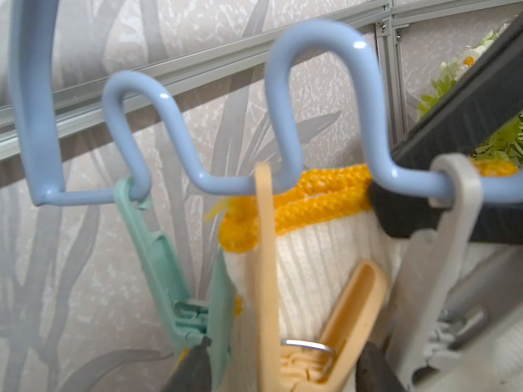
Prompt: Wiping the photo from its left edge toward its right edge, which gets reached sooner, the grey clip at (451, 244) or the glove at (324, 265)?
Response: the glove

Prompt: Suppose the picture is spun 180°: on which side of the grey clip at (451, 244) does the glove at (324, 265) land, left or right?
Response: right

